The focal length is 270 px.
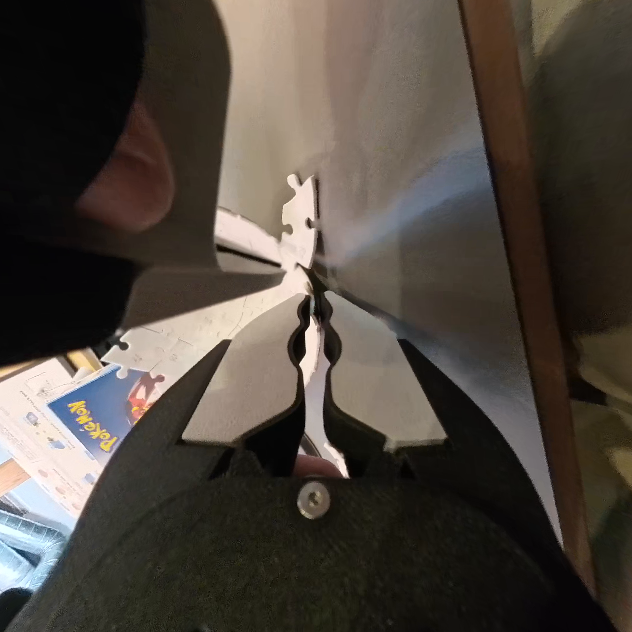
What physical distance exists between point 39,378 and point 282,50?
50.2cm

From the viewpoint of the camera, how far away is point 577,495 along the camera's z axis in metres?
0.111

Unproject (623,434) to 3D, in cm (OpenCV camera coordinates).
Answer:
(14.3, 5.5, 12.3)

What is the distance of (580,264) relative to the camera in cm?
9.4

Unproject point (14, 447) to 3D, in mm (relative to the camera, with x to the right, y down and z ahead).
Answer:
(-481, 210, 424)

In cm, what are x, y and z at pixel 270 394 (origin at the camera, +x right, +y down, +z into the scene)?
(-1.3, 2.2, 7.4)

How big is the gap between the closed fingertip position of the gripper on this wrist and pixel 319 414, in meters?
0.153

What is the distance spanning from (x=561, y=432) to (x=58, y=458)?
0.630 meters

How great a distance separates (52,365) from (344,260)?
452 mm

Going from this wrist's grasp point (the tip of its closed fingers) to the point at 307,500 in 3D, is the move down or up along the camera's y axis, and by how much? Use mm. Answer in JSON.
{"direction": "down", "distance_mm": 45}

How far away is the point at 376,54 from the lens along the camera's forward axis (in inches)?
2.79

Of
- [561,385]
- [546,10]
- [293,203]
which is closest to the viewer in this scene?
[546,10]

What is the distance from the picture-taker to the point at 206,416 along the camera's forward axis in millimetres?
68

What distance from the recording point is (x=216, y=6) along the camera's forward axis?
0.099 m

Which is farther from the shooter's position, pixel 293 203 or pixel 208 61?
pixel 293 203

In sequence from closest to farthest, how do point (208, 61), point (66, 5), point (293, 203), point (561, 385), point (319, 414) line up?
1. point (66, 5)
2. point (208, 61)
3. point (561, 385)
4. point (293, 203)
5. point (319, 414)

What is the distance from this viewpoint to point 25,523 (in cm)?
259.1

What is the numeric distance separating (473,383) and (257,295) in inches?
5.25

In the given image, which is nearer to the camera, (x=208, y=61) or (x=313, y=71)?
(x=208, y=61)

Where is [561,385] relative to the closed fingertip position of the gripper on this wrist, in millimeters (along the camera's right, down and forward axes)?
(90, 36, -46)

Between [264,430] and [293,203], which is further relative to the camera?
[293,203]

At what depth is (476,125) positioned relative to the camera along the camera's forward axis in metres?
0.063

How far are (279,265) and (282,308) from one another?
0.018 metres

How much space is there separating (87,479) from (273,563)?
1.940 feet

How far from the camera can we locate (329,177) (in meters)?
0.103

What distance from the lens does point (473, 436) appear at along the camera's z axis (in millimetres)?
64

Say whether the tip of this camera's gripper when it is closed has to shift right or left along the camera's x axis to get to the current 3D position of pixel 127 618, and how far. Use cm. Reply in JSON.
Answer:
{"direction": "left", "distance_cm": 2.6}
